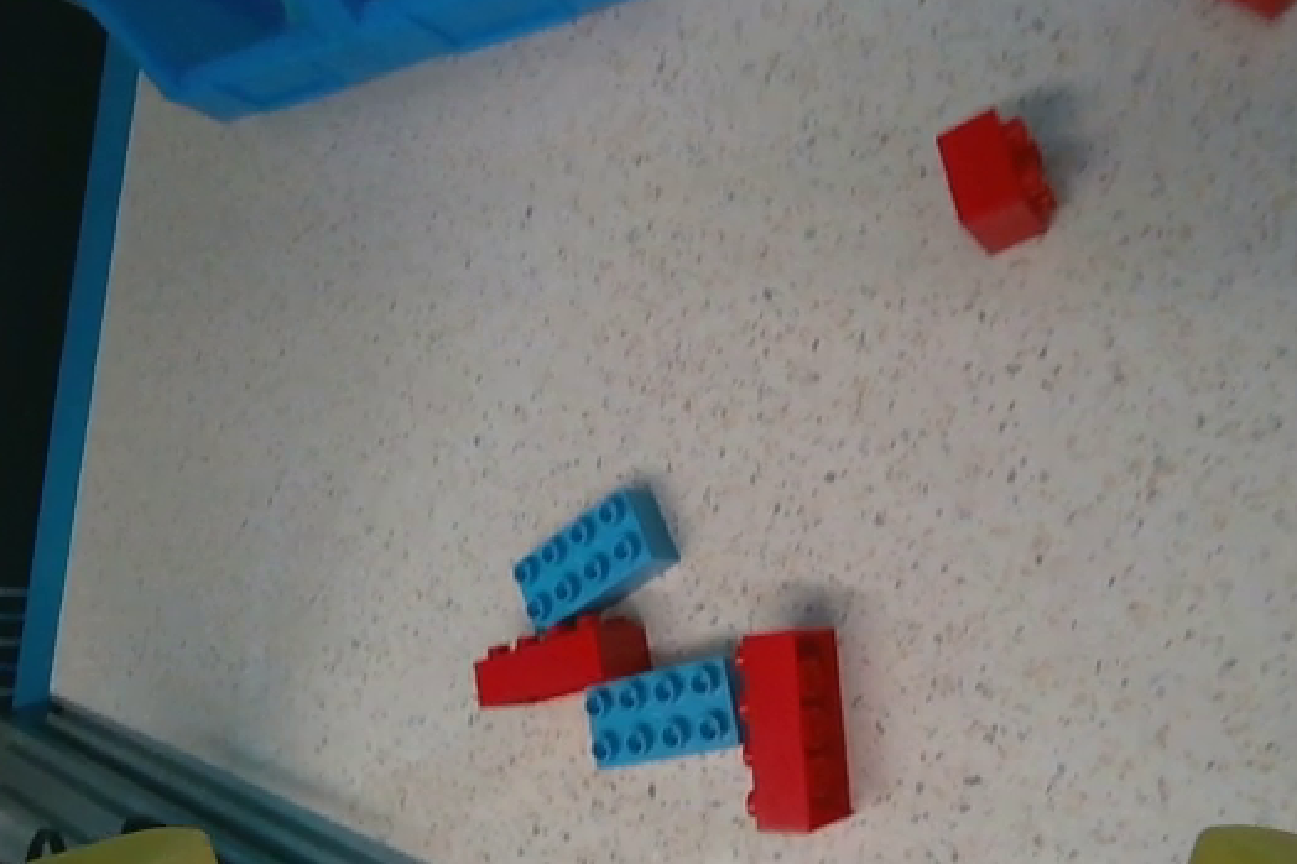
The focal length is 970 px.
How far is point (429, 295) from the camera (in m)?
0.467
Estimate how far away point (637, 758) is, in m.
0.352
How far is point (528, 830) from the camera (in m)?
0.403
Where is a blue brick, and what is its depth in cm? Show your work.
Position in the image: (672, 711)
Endpoints: (655, 671), (670, 756)
Apparent size = sqrt((670 - 655)^2 + (756 - 671)^2) = 86 px
True size: about 3.0 cm
Depth = focal length * true size / apparent size = 970 * 3.0 / 86 = 33.8 cm
